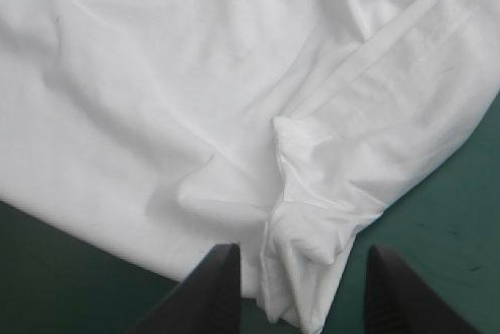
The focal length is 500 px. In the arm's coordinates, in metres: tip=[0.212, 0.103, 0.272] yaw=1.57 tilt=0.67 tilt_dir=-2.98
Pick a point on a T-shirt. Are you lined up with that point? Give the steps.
T-shirt: at (176, 81)
Where the gripper would land if it went straight down: (337, 295)
Error right in the image ≈ -0.112 m
Error up in the image ≈ 0.144 m
Image right, in the arm's axes = (cos(yaw), sin(yaw)) = (cos(1.57), sin(1.57)) = (0.001, 1.000)
Image up, in the arm's axes = (-sin(yaw), cos(yaw)) = (-1.000, 0.001)
Move = error right × image right + error up × image up = -0.112 × (0.001, 1.000) + 0.144 × (-1.000, 0.001) = (-0.144, -0.112) m
Target = tip + move = (0.212, 0.103) + (-0.144, -0.112) = (0.068, -0.009) m
Distance to move = √((-0.144)² + (-0.112)²) = 0.182 m
Lined up (within 0.02 m)? 0.182 ≥ 0.02, so no
